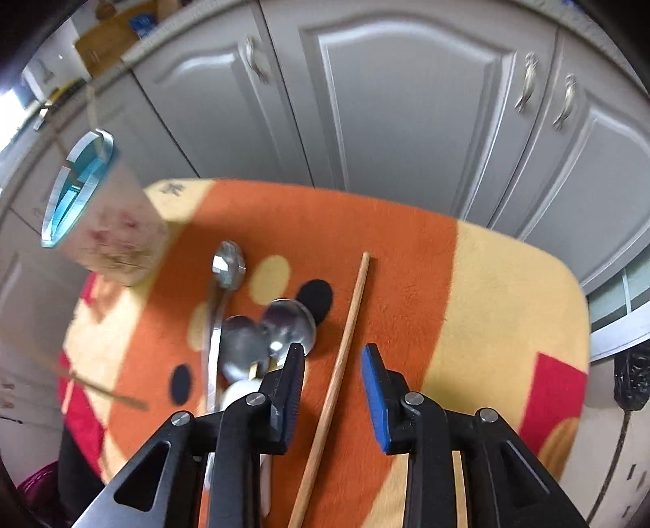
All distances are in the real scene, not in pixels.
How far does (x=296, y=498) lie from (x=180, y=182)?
0.37 meters

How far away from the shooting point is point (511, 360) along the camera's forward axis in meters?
0.14

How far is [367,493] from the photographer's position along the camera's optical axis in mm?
117

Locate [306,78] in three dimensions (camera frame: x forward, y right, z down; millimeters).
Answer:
(326, -37, -371)

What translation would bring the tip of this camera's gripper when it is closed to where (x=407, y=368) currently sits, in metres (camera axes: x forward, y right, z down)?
(0.018, 0.050, 0.015)

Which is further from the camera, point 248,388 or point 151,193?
point 151,193

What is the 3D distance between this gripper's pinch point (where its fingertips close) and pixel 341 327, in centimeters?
3.9

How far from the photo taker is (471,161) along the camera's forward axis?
362 millimetres

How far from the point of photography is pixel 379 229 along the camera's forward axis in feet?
0.63

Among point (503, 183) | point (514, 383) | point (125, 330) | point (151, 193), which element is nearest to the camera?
point (514, 383)

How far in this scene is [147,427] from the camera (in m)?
0.15

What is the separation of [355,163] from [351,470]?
20.94 inches

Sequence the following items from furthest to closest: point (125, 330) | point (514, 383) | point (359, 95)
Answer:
point (359, 95) > point (125, 330) > point (514, 383)

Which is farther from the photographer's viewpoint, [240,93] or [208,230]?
[240,93]

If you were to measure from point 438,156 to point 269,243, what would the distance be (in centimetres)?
37.7

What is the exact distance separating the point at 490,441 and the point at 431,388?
0.09 metres

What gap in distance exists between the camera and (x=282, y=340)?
15.3cm

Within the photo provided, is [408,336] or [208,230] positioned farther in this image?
[208,230]

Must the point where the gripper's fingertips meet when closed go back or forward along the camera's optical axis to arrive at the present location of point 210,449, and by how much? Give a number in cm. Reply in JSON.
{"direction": "back", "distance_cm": 6.8}

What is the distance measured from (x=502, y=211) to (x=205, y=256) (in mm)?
550

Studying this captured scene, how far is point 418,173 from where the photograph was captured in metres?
0.45

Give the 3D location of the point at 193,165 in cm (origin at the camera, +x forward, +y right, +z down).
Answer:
(68.9, -45.2, -41.5)

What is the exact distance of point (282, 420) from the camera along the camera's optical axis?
71 millimetres

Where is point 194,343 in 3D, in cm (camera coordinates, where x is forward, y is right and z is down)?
(17.8, -10.6, 4.5)

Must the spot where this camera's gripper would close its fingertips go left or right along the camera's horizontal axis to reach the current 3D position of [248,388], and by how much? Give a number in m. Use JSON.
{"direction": "left", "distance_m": 0.051}

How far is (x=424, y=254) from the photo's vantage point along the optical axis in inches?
6.97

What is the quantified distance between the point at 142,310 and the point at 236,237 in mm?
125
